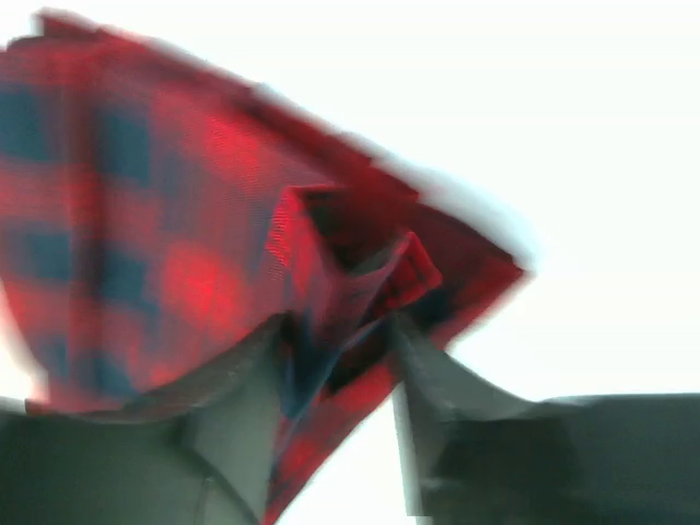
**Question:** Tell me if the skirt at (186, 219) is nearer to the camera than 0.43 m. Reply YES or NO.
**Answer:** YES

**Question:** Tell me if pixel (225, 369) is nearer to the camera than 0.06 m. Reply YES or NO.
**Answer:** NO

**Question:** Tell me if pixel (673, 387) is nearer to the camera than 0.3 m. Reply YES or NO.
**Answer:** YES

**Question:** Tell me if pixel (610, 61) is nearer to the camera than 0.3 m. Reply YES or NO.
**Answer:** YES

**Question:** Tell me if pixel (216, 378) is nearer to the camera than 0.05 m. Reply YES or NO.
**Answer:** NO

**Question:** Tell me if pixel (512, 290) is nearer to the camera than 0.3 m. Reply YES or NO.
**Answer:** YES

